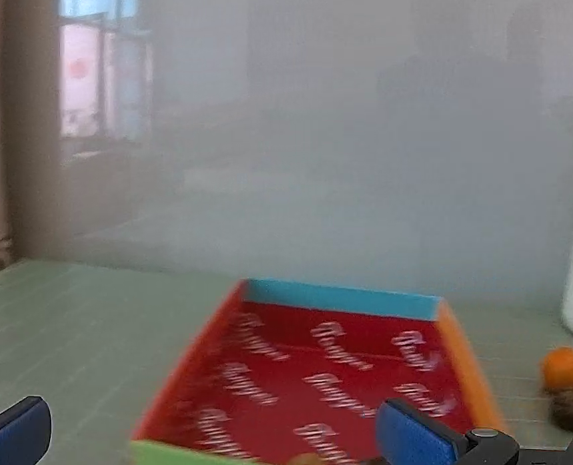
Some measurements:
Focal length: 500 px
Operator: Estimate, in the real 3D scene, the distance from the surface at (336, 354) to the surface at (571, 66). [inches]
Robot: 17.5 in.
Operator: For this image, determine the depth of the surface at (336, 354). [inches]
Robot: 15.9 in.
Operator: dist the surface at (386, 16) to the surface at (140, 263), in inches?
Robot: 17.6 in.
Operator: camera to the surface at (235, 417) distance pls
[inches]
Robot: 12.0 in.
